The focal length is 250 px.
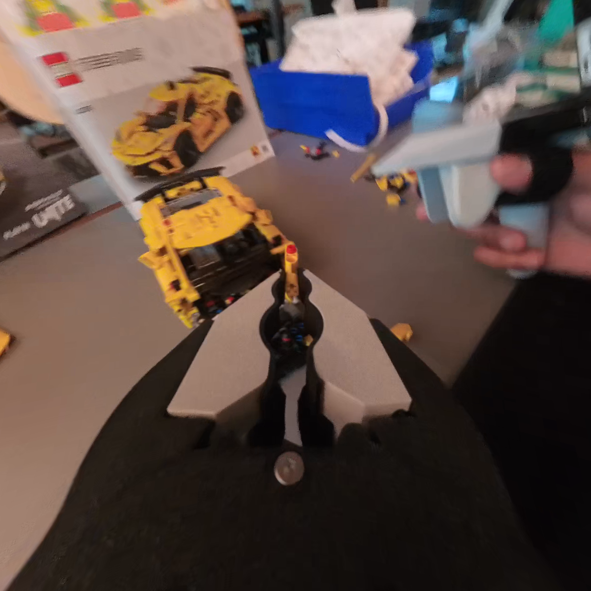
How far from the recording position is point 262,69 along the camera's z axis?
48.0 centimetres

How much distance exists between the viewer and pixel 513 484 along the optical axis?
0.411 feet

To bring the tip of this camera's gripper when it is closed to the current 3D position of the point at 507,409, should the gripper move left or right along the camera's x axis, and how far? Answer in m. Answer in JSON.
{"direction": "right", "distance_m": 0.126}

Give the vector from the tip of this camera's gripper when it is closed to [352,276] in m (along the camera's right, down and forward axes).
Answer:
(0.058, -0.005, 0.099)

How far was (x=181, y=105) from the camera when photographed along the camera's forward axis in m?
0.350

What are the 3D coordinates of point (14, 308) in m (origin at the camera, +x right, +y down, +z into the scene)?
(-0.308, 0.015, 0.272)

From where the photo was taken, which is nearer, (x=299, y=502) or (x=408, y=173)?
(x=299, y=502)

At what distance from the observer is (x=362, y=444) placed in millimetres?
56

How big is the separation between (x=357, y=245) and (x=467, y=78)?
719 mm

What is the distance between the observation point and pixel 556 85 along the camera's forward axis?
1.716 feet

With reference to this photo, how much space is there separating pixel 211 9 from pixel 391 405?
0.572 metres

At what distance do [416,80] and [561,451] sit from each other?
0.631 metres

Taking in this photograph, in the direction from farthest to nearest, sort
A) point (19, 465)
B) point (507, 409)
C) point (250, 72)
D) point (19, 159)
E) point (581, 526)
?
point (250, 72), point (19, 159), point (19, 465), point (507, 409), point (581, 526)

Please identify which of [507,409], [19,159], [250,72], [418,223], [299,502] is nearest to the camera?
[299,502]

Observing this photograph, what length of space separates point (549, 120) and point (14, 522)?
380 mm

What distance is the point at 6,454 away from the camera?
17.6 centimetres

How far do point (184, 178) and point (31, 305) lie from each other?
21.9 centimetres

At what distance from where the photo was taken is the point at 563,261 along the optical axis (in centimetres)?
18.3

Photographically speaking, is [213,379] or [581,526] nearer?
[213,379]

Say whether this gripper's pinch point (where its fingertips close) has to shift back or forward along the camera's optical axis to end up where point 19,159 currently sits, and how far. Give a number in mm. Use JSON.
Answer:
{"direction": "forward", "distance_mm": 165}

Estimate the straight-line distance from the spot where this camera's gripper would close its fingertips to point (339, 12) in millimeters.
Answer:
635

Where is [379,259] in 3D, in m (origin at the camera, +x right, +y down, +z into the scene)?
(0.089, -0.038, 0.262)

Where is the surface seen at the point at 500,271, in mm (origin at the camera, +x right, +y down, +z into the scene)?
(196, -23, 237)

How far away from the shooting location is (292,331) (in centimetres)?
18.9

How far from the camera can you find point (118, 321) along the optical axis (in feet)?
0.805

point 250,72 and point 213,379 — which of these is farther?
point 250,72
